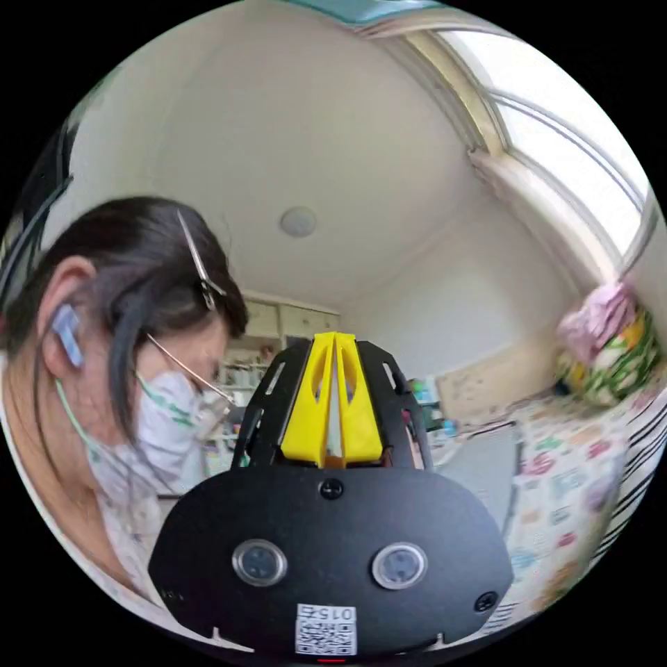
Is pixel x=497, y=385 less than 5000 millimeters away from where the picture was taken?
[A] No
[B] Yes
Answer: B
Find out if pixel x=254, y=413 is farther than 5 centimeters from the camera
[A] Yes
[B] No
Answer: A
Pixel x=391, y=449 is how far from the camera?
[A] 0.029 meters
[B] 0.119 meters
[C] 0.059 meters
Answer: C
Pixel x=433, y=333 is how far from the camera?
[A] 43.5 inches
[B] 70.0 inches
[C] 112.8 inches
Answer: C
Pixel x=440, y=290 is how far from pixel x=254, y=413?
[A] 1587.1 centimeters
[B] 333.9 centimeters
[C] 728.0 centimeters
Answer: B
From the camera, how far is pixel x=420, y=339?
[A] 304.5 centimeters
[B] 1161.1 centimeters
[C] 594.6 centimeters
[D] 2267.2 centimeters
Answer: A
